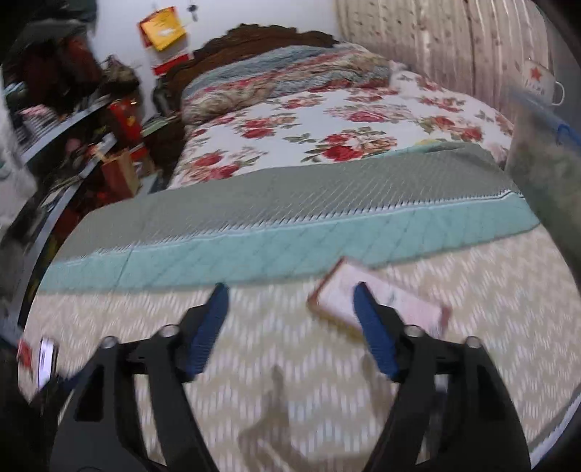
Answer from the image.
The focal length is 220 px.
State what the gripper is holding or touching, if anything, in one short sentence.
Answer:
The gripper doesn't appear to be holding anything.
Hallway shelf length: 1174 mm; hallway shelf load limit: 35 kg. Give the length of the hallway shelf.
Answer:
1174 mm
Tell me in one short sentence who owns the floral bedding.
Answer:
I can't tell from the photo who owns the floral bedding.
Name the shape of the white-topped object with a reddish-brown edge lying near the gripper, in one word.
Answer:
Rectangular
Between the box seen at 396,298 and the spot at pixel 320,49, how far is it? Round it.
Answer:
Approximately 210 cm.
